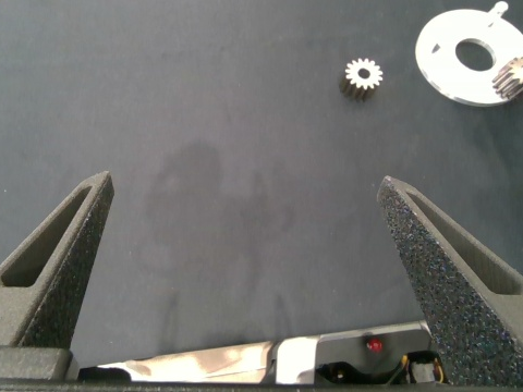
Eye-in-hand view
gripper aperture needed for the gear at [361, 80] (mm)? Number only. 40
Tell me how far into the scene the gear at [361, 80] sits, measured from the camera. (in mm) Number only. 407
